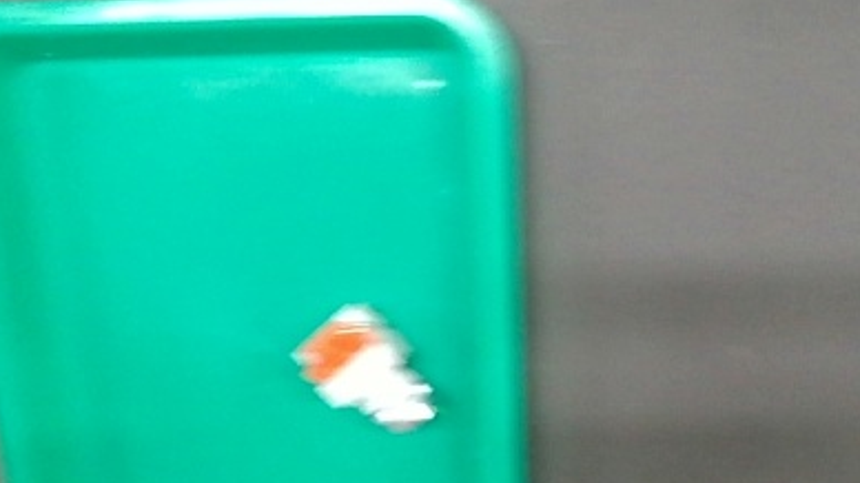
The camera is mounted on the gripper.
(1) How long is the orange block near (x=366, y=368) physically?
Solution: About 6.5 centimetres.
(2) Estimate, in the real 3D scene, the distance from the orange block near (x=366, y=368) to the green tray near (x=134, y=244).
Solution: About 13.7 centimetres.
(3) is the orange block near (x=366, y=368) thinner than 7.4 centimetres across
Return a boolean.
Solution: True
